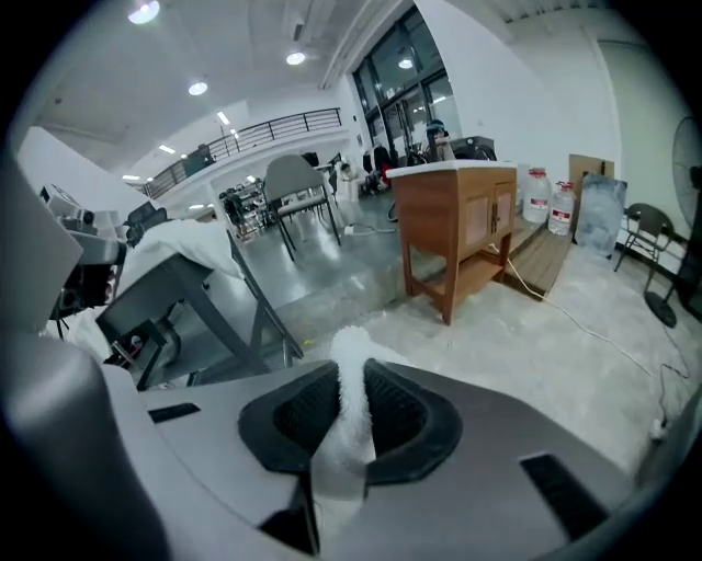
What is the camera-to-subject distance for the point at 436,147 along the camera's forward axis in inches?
28.07

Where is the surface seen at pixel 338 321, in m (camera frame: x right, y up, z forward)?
(-0.092, -0.273, 1.002)

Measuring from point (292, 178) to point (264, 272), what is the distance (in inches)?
32.37

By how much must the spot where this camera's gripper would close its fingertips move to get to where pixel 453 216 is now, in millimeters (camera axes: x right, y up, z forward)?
(369, 275, 416)

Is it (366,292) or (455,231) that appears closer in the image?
(455,231)

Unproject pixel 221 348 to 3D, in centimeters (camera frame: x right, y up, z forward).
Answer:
(-45.1, -24.4, 44.8)

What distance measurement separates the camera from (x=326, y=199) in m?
1.31

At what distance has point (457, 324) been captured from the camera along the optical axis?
0.79 metres

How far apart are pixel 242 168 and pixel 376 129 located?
4.82 metres

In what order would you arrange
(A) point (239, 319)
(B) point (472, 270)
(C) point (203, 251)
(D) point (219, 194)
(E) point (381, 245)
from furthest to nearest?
1. (D) point (219, 194)
2. (E) point (381, 245)
3. (B) point (472, 270)
4. (A) point (239, 319)
5. (C) point (203, 251)

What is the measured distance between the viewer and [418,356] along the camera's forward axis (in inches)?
28.24

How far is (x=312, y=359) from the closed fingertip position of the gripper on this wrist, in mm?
876

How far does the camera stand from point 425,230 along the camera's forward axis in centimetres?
70.1

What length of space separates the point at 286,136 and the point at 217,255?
6.87 m

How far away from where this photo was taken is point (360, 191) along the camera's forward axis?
4.92 m

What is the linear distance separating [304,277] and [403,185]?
797 millimetres

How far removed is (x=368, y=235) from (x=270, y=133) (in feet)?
21.05

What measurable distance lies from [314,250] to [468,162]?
4.361ft

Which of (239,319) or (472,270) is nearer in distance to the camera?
(239,319)

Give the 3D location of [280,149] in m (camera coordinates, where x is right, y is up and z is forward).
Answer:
(-2.594, 4.574, 4.710)

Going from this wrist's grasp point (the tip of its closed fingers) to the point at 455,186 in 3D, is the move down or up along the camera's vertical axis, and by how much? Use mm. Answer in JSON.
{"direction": "up", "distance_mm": 358}

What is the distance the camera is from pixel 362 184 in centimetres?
461.7

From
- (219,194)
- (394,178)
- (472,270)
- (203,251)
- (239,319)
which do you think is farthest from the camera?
(219,194)

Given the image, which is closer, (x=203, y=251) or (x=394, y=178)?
(x=203, y=251)

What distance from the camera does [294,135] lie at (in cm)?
460.4

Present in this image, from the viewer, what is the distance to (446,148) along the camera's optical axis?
1.26m

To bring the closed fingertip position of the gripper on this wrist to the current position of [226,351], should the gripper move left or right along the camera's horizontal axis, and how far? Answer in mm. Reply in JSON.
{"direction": "left", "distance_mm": 408}
